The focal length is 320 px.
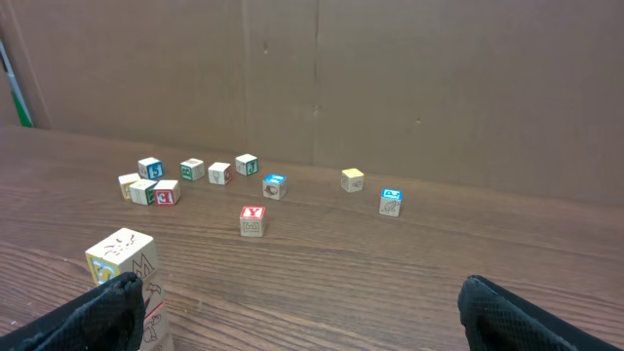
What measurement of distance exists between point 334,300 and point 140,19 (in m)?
0.670

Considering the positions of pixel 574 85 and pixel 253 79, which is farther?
pixel 253 79

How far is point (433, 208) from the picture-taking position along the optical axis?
506 mm

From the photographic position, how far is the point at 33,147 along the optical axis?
710 millimetres

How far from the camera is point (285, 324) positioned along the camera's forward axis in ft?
0.992

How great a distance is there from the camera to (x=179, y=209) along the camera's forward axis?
19.10 inches

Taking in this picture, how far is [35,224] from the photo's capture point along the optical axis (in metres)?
0.440

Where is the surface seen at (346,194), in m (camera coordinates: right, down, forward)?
(0.064, 0.035, 0.540)

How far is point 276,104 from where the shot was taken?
0.627m

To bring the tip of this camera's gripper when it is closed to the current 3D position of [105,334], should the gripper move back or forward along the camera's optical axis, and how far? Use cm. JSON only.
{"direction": "back", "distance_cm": 1.7}

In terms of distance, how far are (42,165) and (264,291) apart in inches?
22.70

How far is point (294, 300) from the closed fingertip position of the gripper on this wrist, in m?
0.254

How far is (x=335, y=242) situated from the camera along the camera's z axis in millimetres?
420

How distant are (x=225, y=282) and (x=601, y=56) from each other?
0.593m

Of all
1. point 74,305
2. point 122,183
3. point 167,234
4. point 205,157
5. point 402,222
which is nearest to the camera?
point 74,305

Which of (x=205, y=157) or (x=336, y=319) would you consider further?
(x=205, y=157)

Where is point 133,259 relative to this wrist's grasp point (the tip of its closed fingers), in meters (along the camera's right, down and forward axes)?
(-0.118, 0.023, 0.117)

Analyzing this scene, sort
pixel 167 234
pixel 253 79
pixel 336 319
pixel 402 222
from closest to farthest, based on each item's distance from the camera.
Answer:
pixel 336 319
pixel 167 234
pixel 402 222
pixel 253 79

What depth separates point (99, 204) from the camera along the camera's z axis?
19.51 inches

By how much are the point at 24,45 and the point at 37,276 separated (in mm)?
739

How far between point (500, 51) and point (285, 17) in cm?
35.5

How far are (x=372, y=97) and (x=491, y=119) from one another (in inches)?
7.85

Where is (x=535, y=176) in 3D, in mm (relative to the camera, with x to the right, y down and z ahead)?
(388, 5, 537)

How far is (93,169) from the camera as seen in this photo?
0.613 meters

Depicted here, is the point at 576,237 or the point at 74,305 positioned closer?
the point at 74,305

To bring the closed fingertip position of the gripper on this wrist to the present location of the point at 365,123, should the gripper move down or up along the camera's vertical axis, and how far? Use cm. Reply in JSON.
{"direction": "up", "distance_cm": 12.9}

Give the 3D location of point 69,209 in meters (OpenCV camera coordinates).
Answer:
(-0.366, 0.054, 0.479)
